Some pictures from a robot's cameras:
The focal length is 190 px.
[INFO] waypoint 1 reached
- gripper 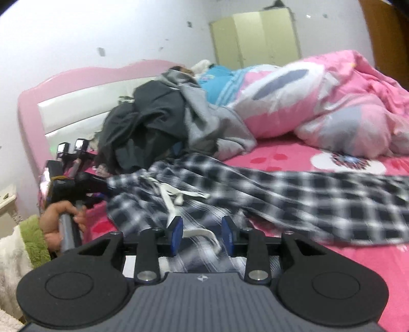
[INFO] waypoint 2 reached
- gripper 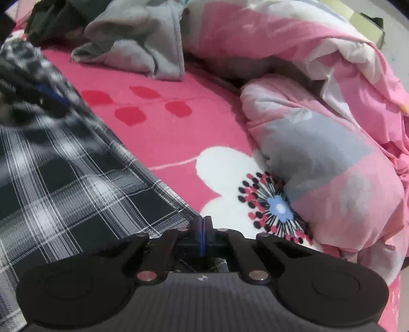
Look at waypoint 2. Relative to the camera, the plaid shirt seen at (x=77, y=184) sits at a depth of 13 centimeters.
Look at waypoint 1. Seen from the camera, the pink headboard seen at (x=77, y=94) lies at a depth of 86 centimeters.
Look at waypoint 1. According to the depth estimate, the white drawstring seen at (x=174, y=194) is 39 centimeters from the camera.
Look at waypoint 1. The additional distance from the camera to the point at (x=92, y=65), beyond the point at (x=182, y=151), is 38 centimeters.
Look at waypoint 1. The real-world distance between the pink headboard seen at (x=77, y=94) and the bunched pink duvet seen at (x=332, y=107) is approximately 125 centimeters.
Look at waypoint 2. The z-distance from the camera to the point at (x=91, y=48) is 28 centimeters.
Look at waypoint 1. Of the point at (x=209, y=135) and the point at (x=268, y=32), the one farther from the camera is the point at (x=268, y=32).
